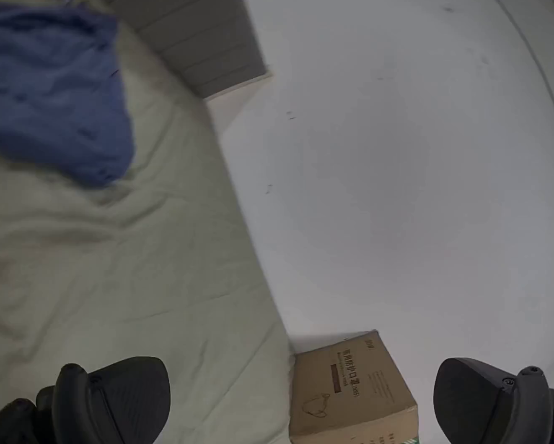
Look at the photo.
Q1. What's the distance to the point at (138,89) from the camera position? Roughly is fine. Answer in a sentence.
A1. The camera is separated from the point at (138,89) by 45 cm.

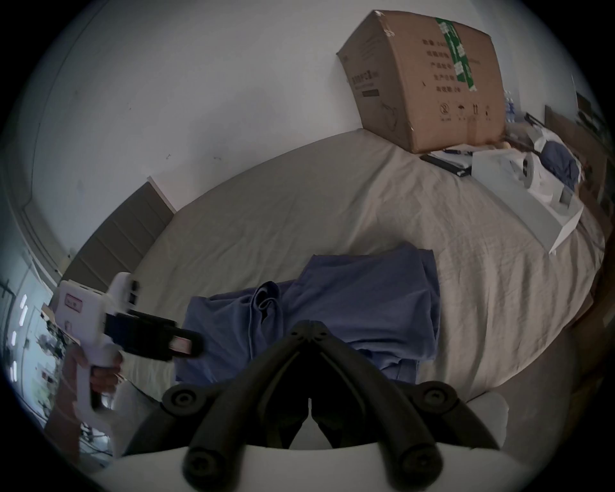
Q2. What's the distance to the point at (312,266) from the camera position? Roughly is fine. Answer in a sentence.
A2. The camera is separated from the point at (312,266) by 28 cm.

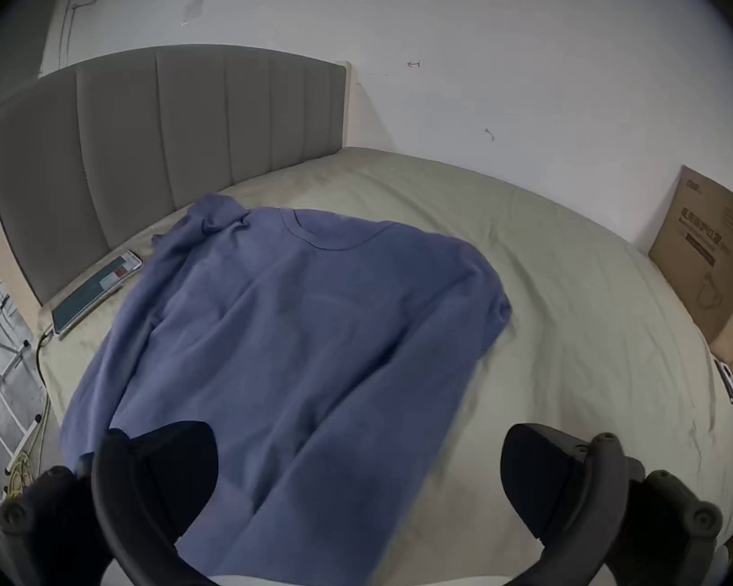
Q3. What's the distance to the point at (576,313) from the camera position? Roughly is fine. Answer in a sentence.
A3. The camera is separated from the point at (576,313) by 27 cm.

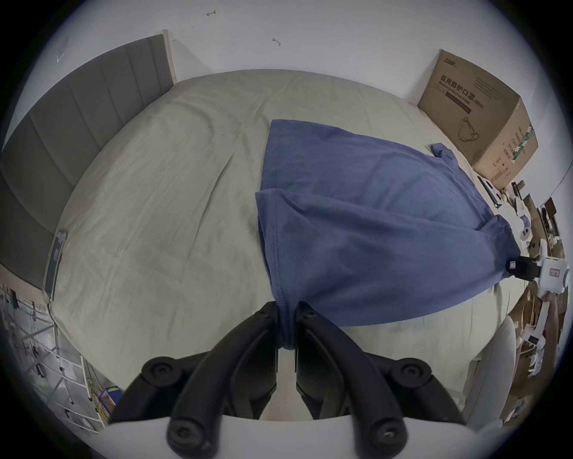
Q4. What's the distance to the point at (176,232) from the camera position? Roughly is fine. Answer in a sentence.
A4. The camera is separated from the point at (176,232) by 18 cm.

